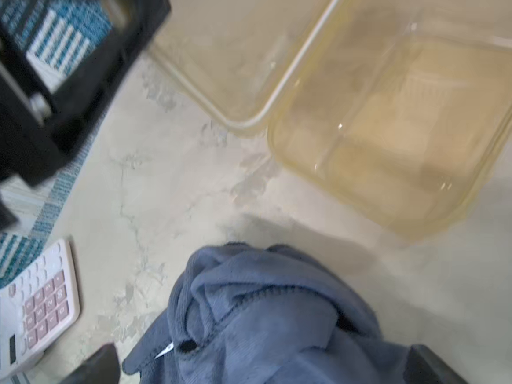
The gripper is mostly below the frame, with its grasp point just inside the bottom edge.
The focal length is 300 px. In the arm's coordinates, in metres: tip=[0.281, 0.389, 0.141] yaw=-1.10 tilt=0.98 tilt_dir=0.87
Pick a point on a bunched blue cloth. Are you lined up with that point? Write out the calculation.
Bunched blue cloth: at (280, 303)
Where the gripper would land if it went straight down: (331, 357)
Gap right in the image ≈ -0.026 m
Gap up in the image ≈ 0.024 m
Image right, in the arm's axes = (cos(yaw), sin(yaw)) = (cos(-1.10), sin(-1.10)) = (0.454, -0.891)
Image up, in the arm's axes = (-sin(yaw), cos(yaw)) = (0.891, 0.454)
Move = gap right × image right + gap up × image up = -0.026 × (0.454, -0.891) + 0.024 × (0.891, 0.454) = (0.010, 0.034) m
New position = tip + move = (0.281, 0.389) + (0.010, 0.034) = (0.291, 0.423) m
Distance to move = √(0.010² + 0.034²) = 0.035 m
Lined up (within 0.02 m)? 0.035 ≥ 0.02, so no
